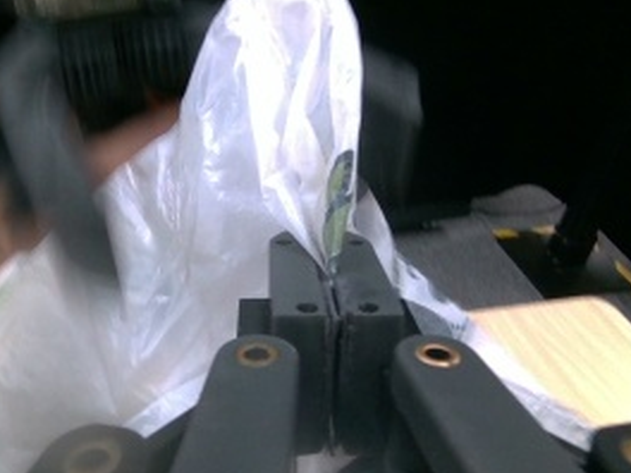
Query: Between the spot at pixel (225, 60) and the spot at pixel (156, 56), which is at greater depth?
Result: The spot at pixel (156, 56).
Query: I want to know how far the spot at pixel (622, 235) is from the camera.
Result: 1602 mm.
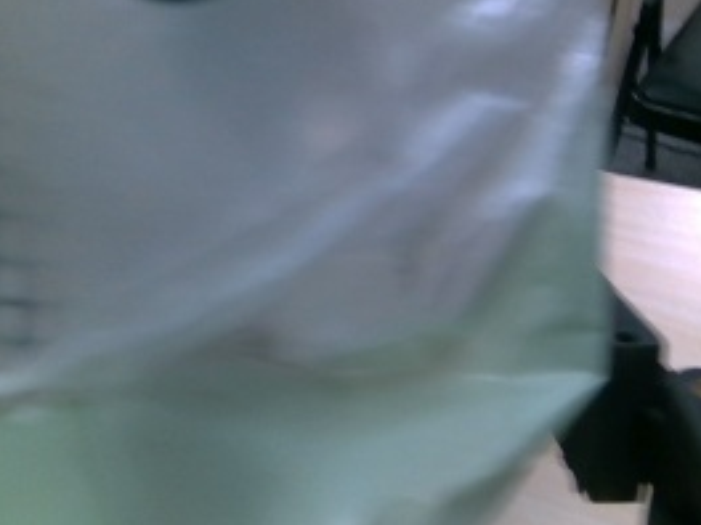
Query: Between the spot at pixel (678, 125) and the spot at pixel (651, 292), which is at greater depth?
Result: The spot at pixel (678, 125).
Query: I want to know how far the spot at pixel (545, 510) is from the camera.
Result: 224 mm.
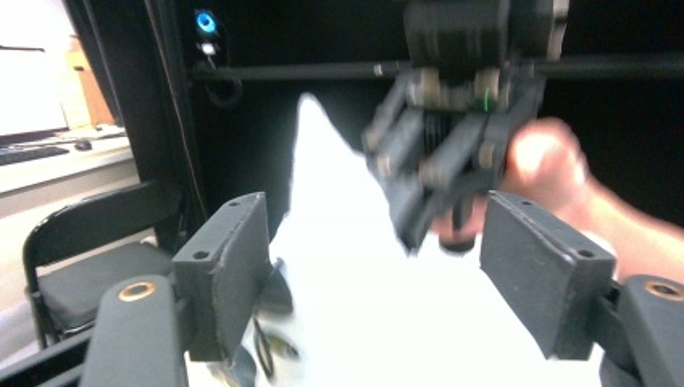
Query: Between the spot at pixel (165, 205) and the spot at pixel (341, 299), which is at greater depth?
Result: The spot at pixel (165, 205).
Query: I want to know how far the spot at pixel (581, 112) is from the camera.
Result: 1039 mm.
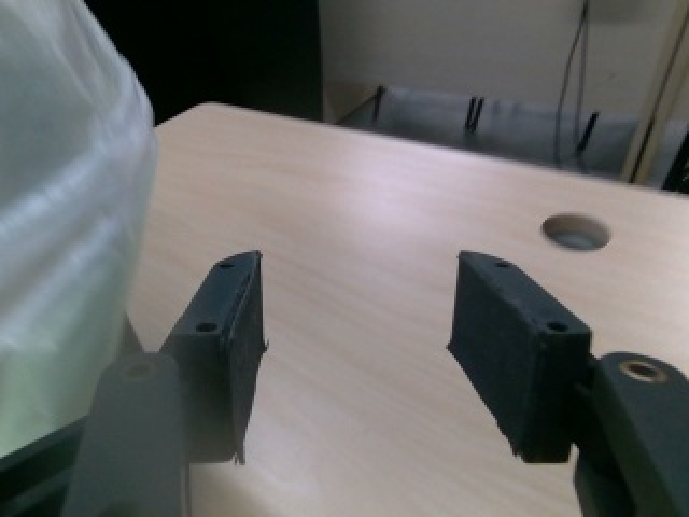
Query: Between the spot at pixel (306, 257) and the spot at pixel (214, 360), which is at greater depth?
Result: The spot at pixel (306, 257).
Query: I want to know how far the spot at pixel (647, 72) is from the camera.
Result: 1336 mm.
